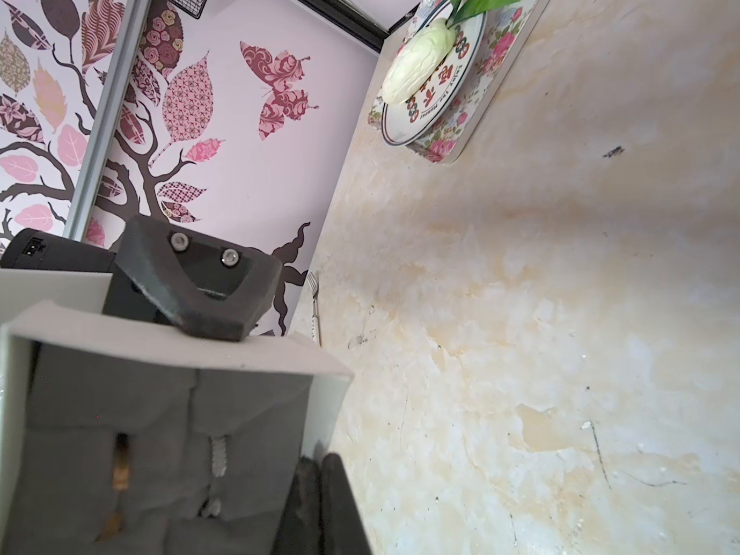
Question: In this picture, how far from the camera is pixel x=682, y=536?
1) 0.305m
2) 0.137m
3) 0.205m
Answer: 3)

Question: Which of these two is further from the camera: pixel x=612, y=541, pixel x=549, y=77?
1) pixel x=549, y=77
2) pixel x=612, y=541
Answer: 1)

Question: What distance separates pixel x=170, y=64 from the camera?
1) 0.621m
2) 0.222m
3) 0.372m
4) 0.133m
Answer: 1)

Question: Need the closer of pixel x=251, y=313 and pixel x=316, y=499 to the camera.
1) pixel x=251, y=313
2) pixel x=316, y=499
Answer: 2)

Question: Report the depth value at pixel x=600, y=374.
1) 0.175m
2) 0.254m
Answer: 2)

Question: I want to know how far pixel x=251, y=313 is from pixel x=316, y=499.
1) 0.092m
2) 0.034m
3) 0.021m
4) 0.056m
Answer: 4)

Question: How distant is pixel x=549, y=77 from pixel x=600, y=374?
1) 0.425m
2) 0.255m
Answer: 2)

